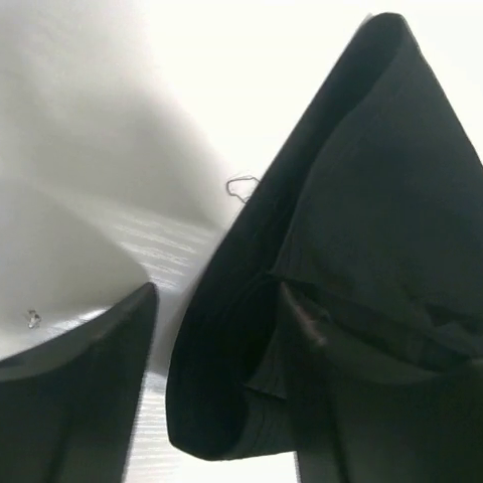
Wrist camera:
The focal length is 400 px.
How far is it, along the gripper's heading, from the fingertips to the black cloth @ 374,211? In the pointing direction, the distance still to close between the jaws and the black cloth @ 374,211 is 2.2 inches.
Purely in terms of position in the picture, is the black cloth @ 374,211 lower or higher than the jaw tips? The black cloth @ 374,211 is higher in the picture.
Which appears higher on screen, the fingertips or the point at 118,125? The point at 118,125 is higher in the photo.
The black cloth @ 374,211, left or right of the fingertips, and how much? Taken left-right from the claw, the black cloth @ 374,211 is located 3.0 inches to the right.
